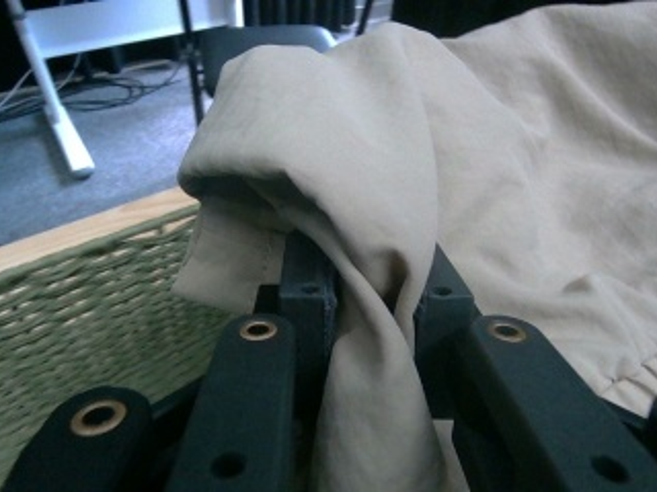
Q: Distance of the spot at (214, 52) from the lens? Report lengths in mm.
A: The depth is 1116 mm.
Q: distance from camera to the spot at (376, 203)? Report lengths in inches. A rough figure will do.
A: I'd say 3 in.
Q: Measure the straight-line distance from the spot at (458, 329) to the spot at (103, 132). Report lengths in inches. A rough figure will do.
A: Just about 72 in.
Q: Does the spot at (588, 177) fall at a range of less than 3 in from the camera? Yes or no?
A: No
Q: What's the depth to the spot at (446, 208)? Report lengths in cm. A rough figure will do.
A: Its depth is about 12 cm.
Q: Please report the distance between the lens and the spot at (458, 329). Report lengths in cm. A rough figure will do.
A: Roughly 8 cm.
